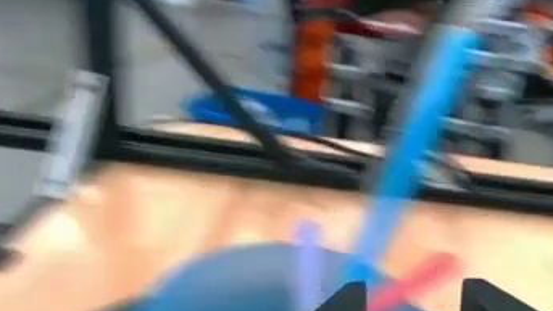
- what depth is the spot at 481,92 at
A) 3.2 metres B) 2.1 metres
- B)
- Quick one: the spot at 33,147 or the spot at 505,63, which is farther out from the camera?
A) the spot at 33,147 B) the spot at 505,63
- B)
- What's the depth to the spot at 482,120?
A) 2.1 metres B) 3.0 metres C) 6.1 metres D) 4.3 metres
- A)
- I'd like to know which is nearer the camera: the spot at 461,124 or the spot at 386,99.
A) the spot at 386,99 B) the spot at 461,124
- A)
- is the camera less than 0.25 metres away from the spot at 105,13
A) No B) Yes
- A)
